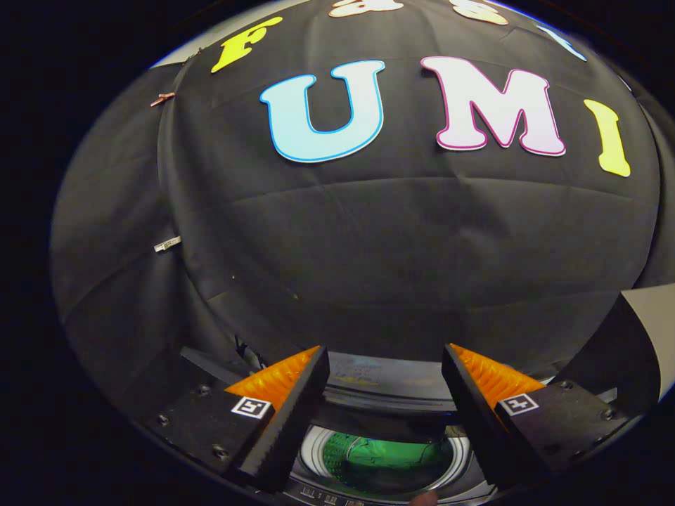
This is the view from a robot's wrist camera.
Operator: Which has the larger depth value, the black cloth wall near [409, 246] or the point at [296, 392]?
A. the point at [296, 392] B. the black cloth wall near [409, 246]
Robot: B
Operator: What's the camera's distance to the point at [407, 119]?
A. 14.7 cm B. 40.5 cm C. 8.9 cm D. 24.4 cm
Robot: B
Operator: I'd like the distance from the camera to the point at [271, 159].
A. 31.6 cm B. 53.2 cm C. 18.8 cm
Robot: B
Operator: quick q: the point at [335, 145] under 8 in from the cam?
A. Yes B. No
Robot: B
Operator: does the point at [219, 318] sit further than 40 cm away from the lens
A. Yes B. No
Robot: A
